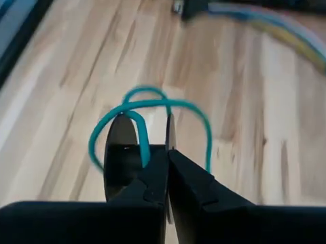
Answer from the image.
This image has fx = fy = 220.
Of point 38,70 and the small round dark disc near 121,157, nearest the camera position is the small round dark disc near 121,157.
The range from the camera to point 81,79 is 37.6cm.
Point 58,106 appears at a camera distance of 35.2cm.
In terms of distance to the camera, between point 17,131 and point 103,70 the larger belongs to point 103,70.
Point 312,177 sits 32.2cm from the camera.
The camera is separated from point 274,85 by 38.5cm.
